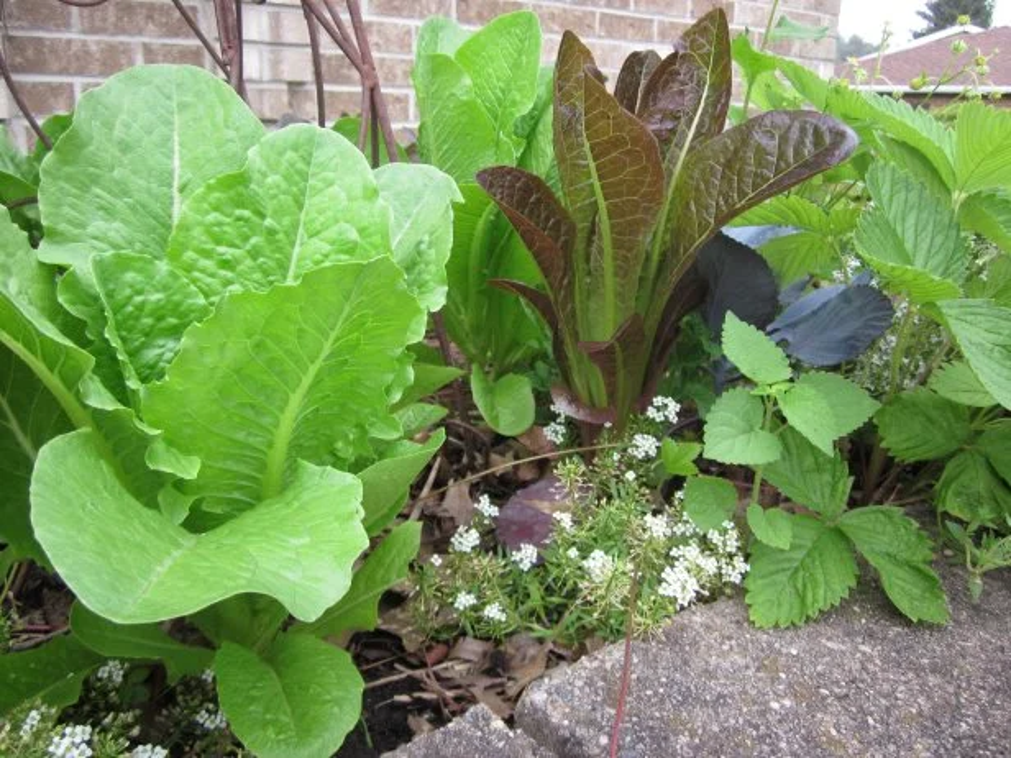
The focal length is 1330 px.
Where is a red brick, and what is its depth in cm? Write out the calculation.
Pixel: (68, 56)
Opposite edges: (7, 54), (133, 58)
Size in the image = √((133 − 7)² + (58 − 54)²) = 126 px
Physical size ≈ 19.5 cm
Distance from the camera = focal length × physical size / size in the image = 1330 × 19.5 / 126 = 205.8 cm
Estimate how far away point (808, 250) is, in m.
1.322
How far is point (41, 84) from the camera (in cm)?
204.2
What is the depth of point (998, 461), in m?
1.179
